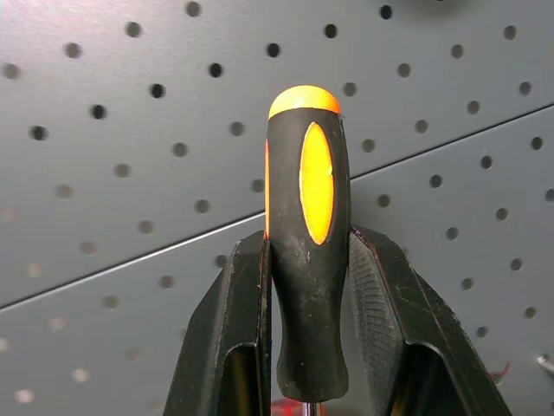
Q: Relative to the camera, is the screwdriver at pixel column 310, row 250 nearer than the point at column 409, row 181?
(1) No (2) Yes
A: 2
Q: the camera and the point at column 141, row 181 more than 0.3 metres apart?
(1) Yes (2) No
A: 2
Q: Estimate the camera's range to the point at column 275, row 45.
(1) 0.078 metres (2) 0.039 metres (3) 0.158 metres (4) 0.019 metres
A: 3
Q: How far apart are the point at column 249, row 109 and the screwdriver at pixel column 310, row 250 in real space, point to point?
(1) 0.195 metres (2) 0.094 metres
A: 2
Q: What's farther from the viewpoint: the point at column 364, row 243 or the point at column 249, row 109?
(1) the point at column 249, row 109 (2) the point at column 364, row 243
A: 1
